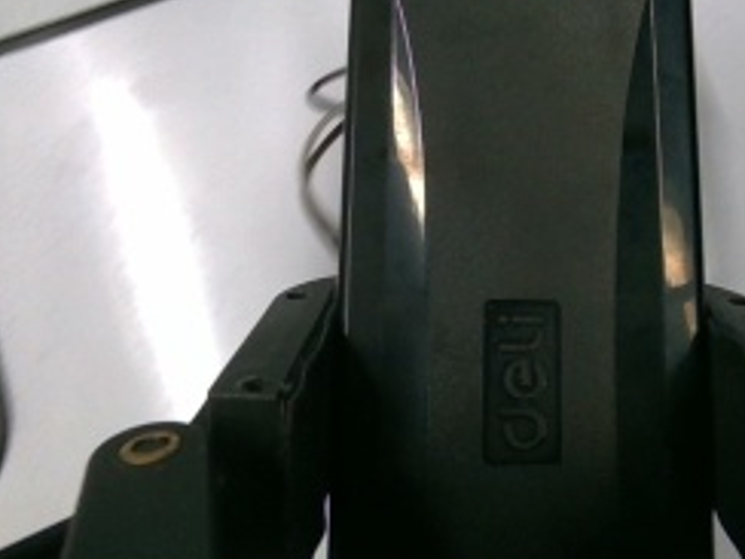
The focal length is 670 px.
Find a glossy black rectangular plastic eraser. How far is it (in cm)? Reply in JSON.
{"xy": [520, 517], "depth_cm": 7.6}
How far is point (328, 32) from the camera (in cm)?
12.7
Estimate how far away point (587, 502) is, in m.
0.076
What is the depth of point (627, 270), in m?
0.080
